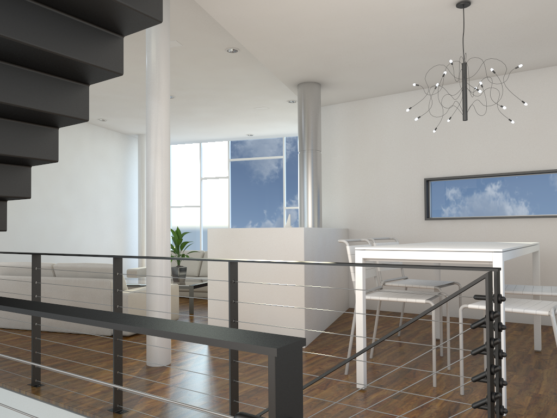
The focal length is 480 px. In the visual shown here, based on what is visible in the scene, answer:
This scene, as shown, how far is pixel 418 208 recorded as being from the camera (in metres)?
4.73

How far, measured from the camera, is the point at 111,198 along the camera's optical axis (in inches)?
292

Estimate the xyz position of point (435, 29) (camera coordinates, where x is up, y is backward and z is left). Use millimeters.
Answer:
(1324, -3327, -1087)

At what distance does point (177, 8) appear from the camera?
11.3 feet

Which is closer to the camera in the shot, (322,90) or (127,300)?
(127,300)

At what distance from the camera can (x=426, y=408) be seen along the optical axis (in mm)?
2205

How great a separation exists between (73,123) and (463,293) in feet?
12.0

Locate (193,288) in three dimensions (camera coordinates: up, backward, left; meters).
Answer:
(-0.67, -4.89, 0.86)

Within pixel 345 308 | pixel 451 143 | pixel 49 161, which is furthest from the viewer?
pixel 345 308

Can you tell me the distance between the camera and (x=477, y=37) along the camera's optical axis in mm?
3474

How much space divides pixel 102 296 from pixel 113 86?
8.25 ft

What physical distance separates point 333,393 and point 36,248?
491cm

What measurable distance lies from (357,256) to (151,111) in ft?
5.06

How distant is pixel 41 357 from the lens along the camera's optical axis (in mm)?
3163

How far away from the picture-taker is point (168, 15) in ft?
9.97

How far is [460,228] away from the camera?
450 cm

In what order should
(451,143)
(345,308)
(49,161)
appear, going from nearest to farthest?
1. (49,161)
2. (451,143)
3. (345,308)

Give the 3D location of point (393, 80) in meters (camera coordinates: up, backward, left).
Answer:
(1.30, -4.44, -1.05)

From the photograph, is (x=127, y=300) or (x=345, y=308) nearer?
(x=127, y=300)

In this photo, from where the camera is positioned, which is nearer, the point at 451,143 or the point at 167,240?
the point at 167,240

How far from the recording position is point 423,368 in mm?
2841

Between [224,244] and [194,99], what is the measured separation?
2788mm

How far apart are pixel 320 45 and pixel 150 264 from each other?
2.02 metres
